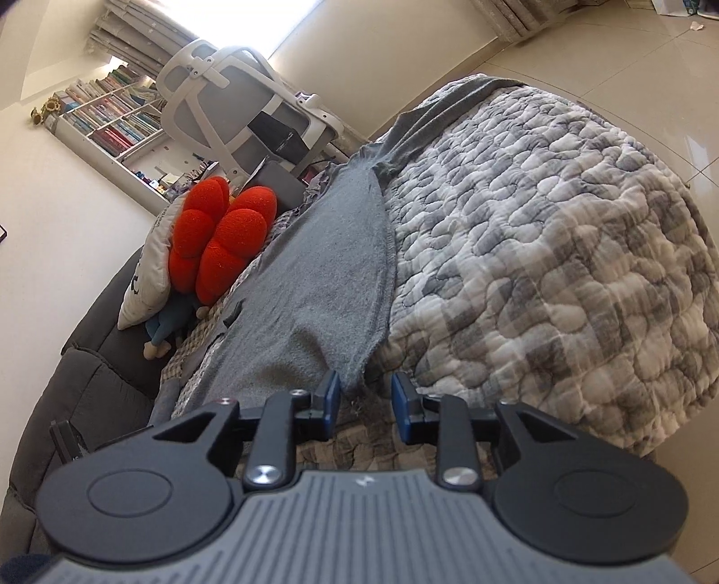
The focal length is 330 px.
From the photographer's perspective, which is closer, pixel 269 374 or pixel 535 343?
pixel 535 343

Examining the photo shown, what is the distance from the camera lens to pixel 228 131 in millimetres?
1089

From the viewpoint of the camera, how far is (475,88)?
318 mm

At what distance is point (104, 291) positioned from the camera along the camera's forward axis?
102.4 cm

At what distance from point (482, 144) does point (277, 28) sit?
2.400 m

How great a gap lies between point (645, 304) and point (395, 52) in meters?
2.379

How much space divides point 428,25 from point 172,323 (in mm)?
2250

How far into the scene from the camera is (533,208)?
147mm

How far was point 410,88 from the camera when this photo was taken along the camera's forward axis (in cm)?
197.9

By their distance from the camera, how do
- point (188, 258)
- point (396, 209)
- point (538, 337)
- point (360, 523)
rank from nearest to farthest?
point (360, 523)
point (538, 337)
point (396, 209)
point (188, 258)

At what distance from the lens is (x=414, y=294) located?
0.615ft

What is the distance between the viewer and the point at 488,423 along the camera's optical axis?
0.084 m

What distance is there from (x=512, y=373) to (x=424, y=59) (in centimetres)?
238.2

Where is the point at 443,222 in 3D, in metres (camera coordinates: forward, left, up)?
(0.209, -0.053, 0.049)

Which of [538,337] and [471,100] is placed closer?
[538,337]

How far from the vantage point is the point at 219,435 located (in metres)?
0.069

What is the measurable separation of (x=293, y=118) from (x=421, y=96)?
1233 millimetres

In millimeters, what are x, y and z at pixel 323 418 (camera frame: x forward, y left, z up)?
(90, 11, -34)

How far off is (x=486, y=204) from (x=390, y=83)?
7.508 feet

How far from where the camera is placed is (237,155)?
1154 mm

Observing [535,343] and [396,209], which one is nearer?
[535,343]

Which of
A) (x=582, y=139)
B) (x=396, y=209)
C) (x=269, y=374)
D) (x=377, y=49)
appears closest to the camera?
(x=582, y=139)

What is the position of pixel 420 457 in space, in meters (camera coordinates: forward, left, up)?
(0.145, -0.028, -0.076)
